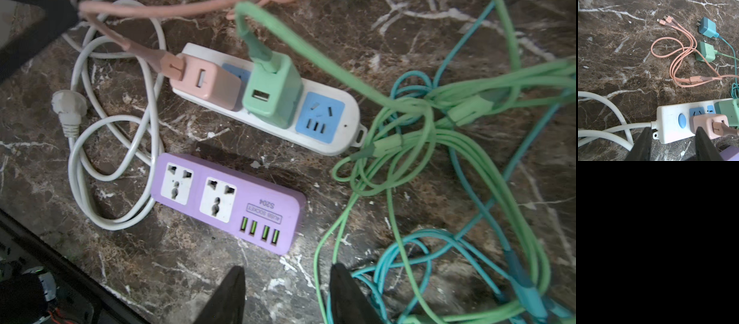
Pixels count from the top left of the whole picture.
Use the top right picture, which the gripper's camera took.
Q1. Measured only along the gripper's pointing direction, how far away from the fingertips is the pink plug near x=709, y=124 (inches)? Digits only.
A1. 1.6

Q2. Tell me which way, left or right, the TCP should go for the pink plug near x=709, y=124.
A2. right

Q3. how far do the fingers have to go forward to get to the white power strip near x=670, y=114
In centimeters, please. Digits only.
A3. 6.8

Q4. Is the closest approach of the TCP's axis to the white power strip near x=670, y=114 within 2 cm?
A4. no

